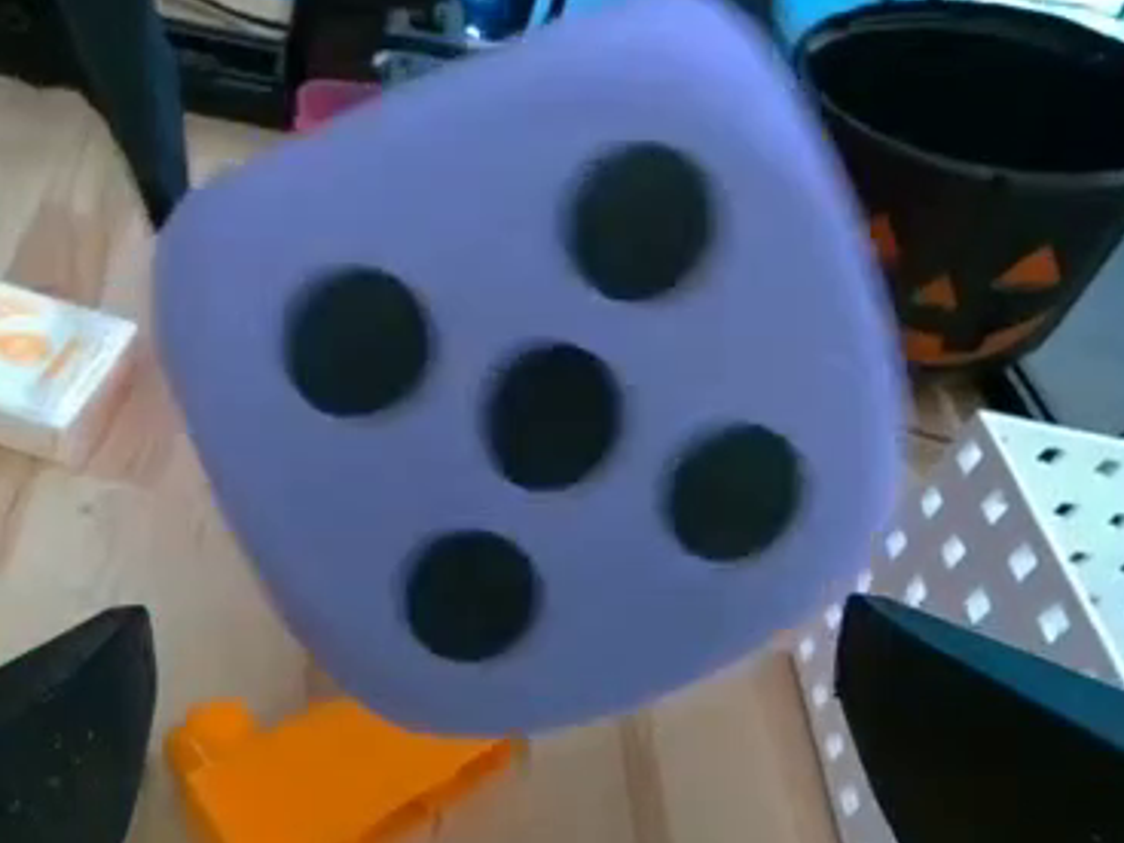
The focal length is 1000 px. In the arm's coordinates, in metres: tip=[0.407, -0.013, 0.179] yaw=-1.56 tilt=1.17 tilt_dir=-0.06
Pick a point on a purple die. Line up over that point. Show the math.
Purple die: at (523, 374)
Where the gripper would land: (523, 660)
Offset right in the picture ~ -0.005 m
Offset up in the picture ~ 0.017 m
Picture right, in the arm's axes = (cos(yaw), sin(yaw)) = (cos(-1.56), sin(-1.56)) = (0.011, -1.000)
Picture up, in the arm's axes = (-sin(yaw), cos(yaw)) = (1.000, 0.011)
Move = offset right * picture right + offset up * picture up = -0.005 * (0.011, -1.000) + 0.017 * (1.000, 0.011) = (0.017, 0.005) m
New position = tip + move = (0.407, -0.013) + (0.017, 0.005) = (0.424, -0.008) m
Distance to move = sqrt(0.017**2 + 0.005**2) = 0.018 m
Lined up already (within 0.02 m)? 0.018 < 0.02, so yes
